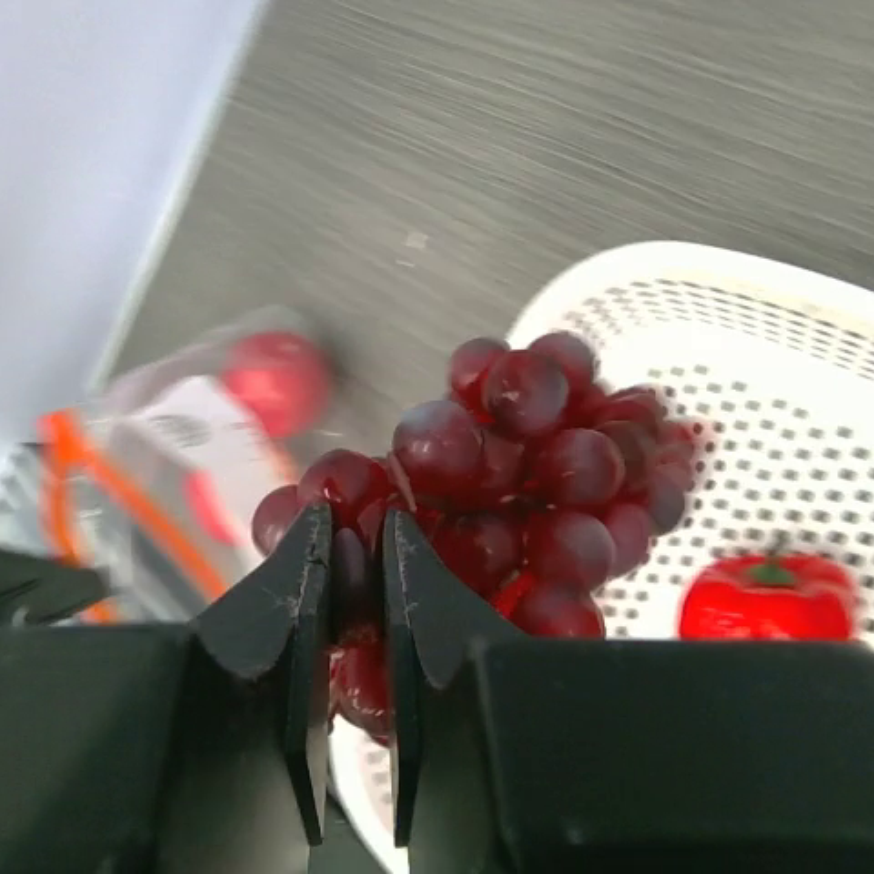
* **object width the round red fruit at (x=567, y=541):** 2.0 cm
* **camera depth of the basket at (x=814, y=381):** 36.4 cm
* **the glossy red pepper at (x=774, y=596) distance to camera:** 31.3 cm
